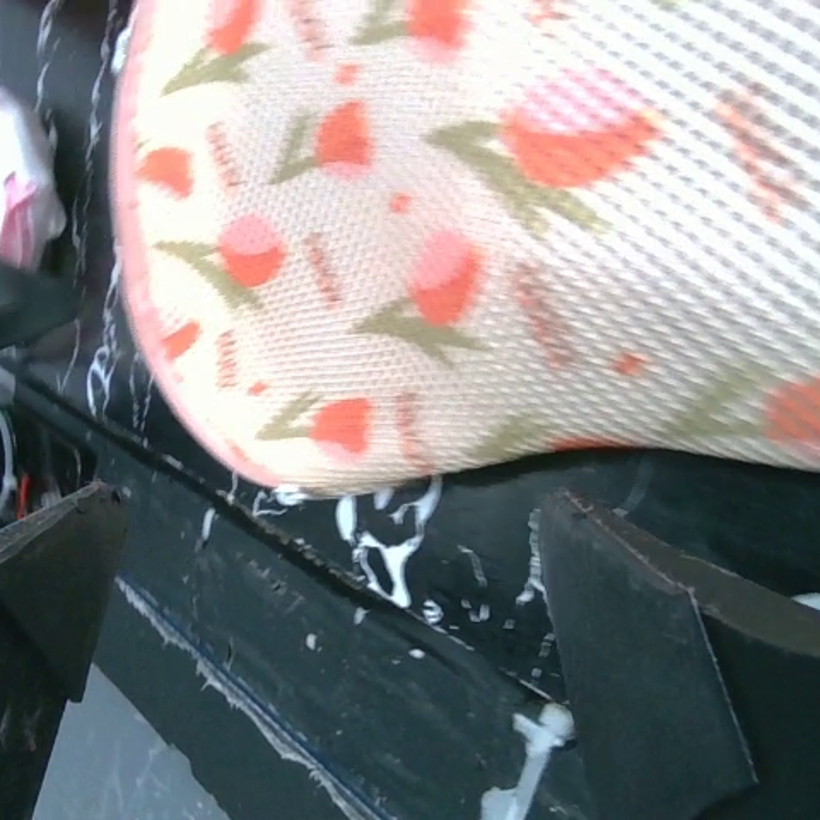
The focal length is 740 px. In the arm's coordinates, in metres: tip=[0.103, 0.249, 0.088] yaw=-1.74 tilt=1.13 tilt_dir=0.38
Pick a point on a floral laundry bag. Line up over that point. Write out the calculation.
Floral laundry bag: pixel (521, 226)
Going straight down, the gripper lands at: (548, 483)
Error right in the image ≈ 0.028 m (measured parallel to the ground, though from here the point appears left of the landing spot)
Error up in the image ≈ 0.056 m
Image right, in the arm's axes = (cos(yaw), sin(yaw)) = (cos(-1.74), sin(-1.74)) = (-0.168, -0.986)
Image up, in the arm's axes = (-sin(yaw), cos(yaw)) = (0.986, -0.168)
Move = error right × image right + error up × image up = 0.028 × (-0.168, -0.986) + 0.056 × (0.986, -0.168) = (0.051, -0.037) m
Target = tip + move = (0.103, 0.249) + (0.051, -0.037) = (0.154, 0.212) m
Length of the move = √(0.051² + (-0.037)²) = 0.063 m
Lined up before moving (within 0.02 m)? 0.063 ≥ 0.02, so no
